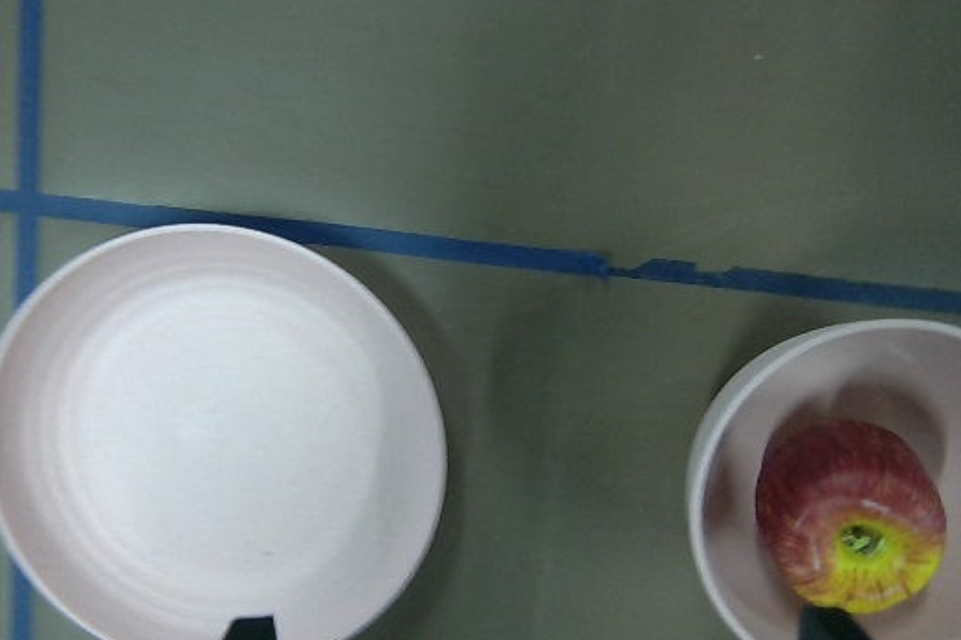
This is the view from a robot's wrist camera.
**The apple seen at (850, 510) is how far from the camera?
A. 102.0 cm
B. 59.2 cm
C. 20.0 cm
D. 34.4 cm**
D

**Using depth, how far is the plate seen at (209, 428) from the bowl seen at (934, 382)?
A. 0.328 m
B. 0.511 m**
A

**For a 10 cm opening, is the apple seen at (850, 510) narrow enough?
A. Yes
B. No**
A

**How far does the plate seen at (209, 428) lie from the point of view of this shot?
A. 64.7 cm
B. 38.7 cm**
B

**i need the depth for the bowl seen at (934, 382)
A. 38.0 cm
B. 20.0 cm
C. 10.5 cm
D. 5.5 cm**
A

